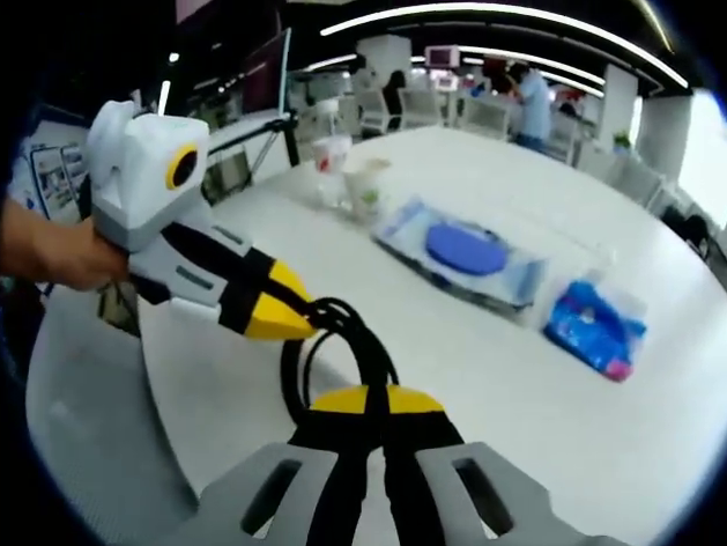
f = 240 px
The estimated depth of the spot at pixel (x=274, y=397) from the camera is seven inches.
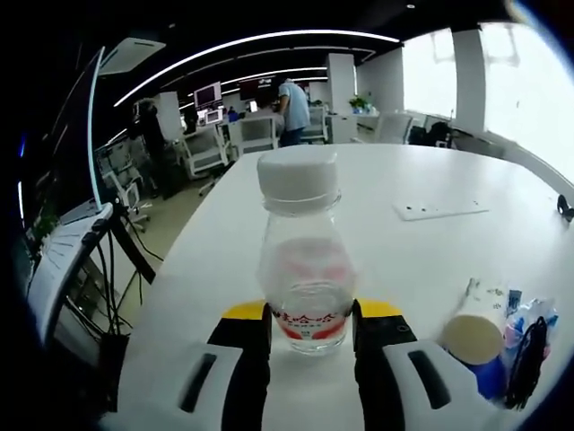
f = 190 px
The estimated depth of the spot at pixel (x=201, y=156) from the camera is eighty-one inches.
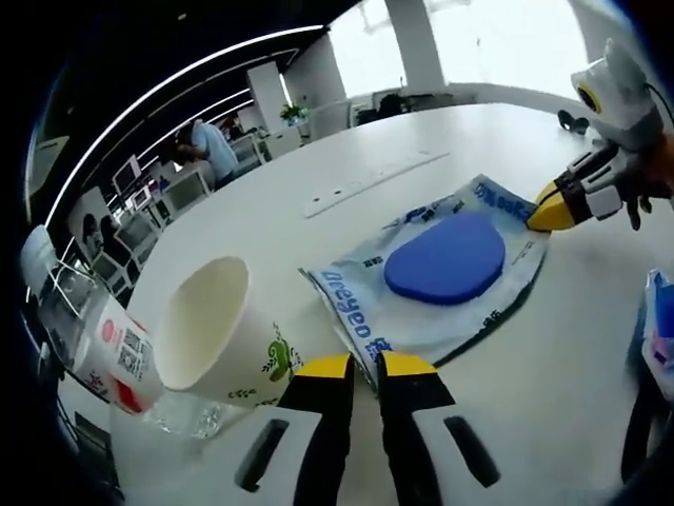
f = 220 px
The estimated depth of the spot at pixel (x=303, y=82) from the camera is one hundred sixty-one inches.
